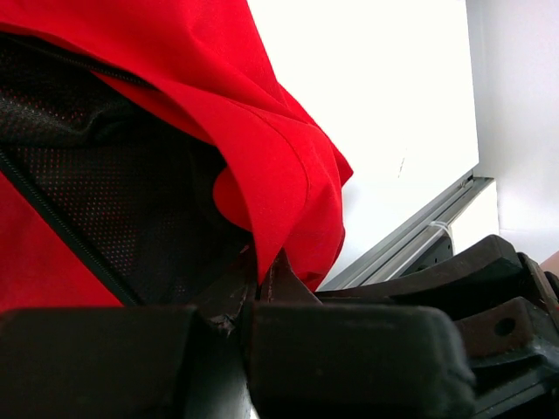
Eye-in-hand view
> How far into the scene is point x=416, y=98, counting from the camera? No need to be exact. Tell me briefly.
The depth is 409 millimeters.
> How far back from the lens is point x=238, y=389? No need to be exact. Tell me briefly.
The camera is 66 millimeters from point x=238, y=389.
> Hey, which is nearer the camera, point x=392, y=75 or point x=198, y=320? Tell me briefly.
That's point x=198, y=320.
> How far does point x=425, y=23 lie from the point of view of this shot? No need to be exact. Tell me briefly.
About 413 millimeters from the camera.
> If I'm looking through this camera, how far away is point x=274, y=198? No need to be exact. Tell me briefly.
Approximately 122 millimeters.
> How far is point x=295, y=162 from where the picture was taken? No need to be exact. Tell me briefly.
Around 137 millimeters.
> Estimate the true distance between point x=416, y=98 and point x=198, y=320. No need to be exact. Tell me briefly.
435 millimeters
